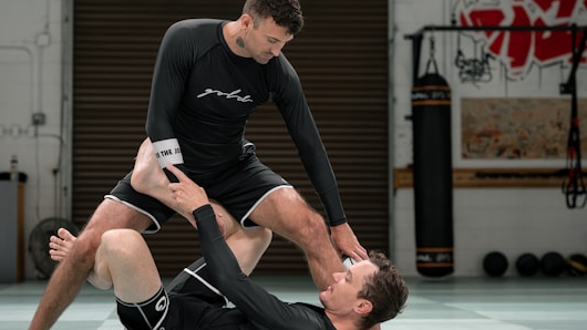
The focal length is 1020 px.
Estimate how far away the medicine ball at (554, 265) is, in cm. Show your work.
Edge pixels: (539, 264), (566, 264)
Real size ≈ 31.6 cm
Size in pixels = 566 - 539 = 27 px
Depth = focal length * real size / size in pixels = 1020 * 31.6 / 27 = 1193.8 cm
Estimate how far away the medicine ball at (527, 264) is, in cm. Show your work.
Edge pixels: (515, 264), (540, 264)
Real size ≈ 29.7 cm
Size in pixels = 540 - 515 = 25 px
Depth = focal length * real size / size in pixels = 1020 * 29.7 / 25 = 1211.8 cm
